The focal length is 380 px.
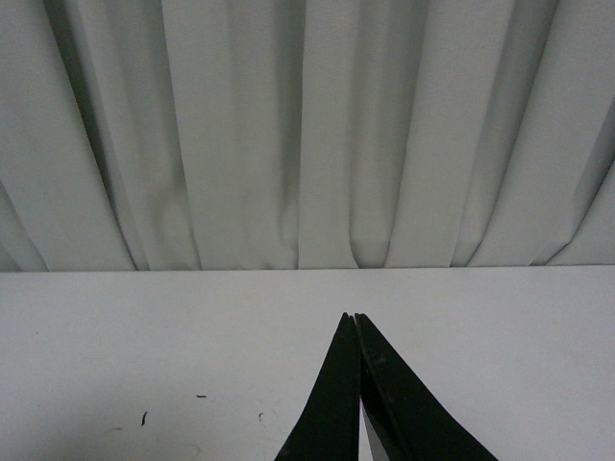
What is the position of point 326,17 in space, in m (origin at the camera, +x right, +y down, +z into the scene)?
(0.018, -0.212, 0.369)

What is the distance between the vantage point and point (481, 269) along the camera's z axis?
0.568m

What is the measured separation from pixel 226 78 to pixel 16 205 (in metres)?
0.338

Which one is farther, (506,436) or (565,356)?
(565,356)

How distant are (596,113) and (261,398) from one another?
476 millimetres

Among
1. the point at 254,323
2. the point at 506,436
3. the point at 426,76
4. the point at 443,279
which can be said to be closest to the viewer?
the point at 506,436

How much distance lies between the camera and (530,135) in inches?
17.26

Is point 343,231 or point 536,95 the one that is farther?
point 343,231

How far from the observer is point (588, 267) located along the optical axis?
573mm

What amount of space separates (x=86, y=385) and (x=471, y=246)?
0.516 m

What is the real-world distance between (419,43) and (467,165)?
5.94 inches

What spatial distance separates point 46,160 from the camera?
461 millimetres

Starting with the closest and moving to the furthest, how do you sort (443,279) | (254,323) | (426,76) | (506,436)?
1. (506,436)
2. (426,76)
3. (254,323)
4. (443,279)

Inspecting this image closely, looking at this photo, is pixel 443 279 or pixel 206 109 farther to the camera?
pixel 443 279

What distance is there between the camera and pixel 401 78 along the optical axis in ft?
1.401

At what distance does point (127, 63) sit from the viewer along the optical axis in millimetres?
399

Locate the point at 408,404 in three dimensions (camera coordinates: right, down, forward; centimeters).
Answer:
(1.8, 3.0, 6.8)

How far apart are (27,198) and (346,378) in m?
0.567

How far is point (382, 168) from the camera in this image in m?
0.484

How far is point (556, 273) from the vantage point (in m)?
0.561

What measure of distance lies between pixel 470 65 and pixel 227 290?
1.326 feet

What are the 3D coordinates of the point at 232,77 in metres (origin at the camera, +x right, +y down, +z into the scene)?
(-0.080, -0.168, 0.404)

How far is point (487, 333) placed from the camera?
0.460m
